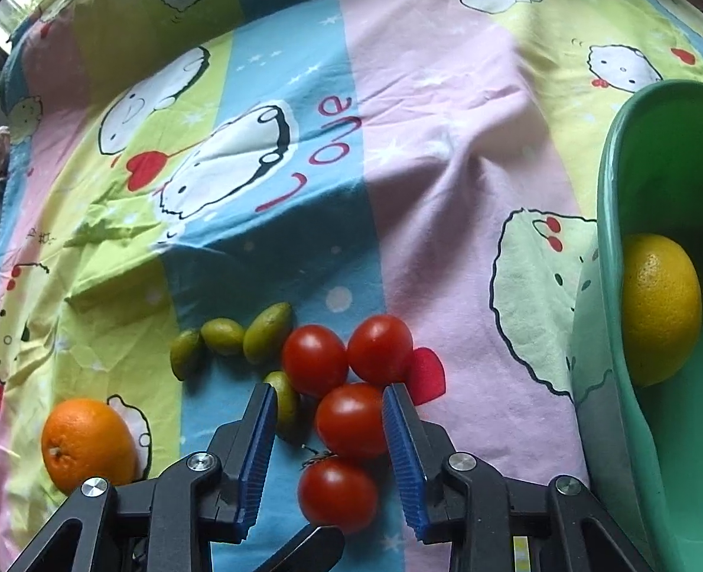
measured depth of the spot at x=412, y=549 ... 118 millimetres
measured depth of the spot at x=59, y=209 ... 302 millimetres
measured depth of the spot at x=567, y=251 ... 144 millimetres
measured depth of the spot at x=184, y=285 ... 185 millimetres
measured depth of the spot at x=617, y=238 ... 68 millimetres
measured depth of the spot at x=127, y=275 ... 189 millimetres
